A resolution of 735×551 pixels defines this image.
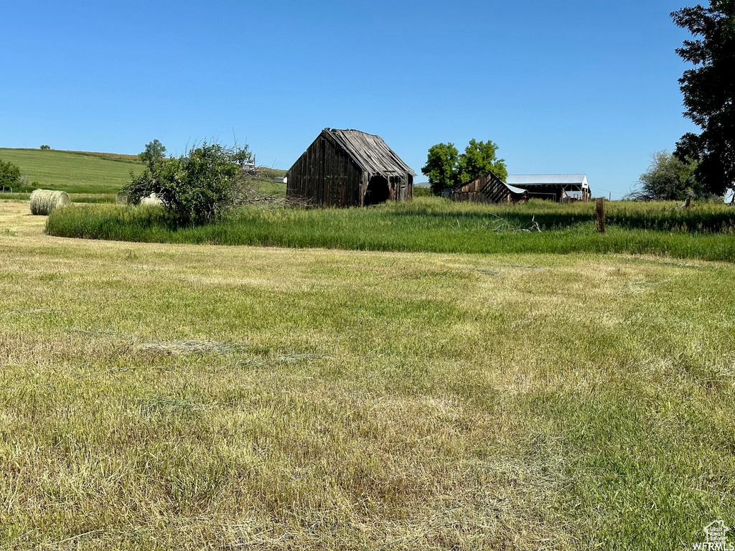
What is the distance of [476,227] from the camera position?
20.0 metres

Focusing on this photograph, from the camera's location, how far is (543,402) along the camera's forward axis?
4.41 meters

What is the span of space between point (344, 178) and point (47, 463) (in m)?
33.5

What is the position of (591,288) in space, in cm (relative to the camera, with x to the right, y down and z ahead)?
(357, 21, 973)

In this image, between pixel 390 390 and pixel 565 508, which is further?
pixel 390 390

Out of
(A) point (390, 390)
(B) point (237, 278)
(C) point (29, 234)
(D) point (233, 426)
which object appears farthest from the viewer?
(C) point (29, 234)

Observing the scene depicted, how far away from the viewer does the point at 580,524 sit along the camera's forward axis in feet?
9.54

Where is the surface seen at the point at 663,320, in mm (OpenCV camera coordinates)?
(3493, 529, 7219)

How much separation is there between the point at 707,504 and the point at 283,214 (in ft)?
65.3

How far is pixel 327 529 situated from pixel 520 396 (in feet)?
6.98

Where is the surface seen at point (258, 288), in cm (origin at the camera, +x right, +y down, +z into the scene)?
(-164, 19, 924)

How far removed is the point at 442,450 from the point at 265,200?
20.5 m

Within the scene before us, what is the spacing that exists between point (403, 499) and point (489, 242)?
47.3 ft

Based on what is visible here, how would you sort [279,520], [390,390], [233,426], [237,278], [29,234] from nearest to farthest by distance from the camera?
[279,520] < [233,426] < [390,390] < [237,278] < [29,234]

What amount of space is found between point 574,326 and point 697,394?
7.46ft

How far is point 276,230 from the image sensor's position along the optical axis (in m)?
19.1

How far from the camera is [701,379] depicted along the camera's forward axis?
4980 millimetres

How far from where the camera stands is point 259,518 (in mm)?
2941

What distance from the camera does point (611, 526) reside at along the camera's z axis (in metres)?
2.87

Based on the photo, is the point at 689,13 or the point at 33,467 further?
the point at 689,13

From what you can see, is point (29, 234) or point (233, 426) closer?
point (233, 426)

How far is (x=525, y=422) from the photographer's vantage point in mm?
4031

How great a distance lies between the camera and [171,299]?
8.09 meters
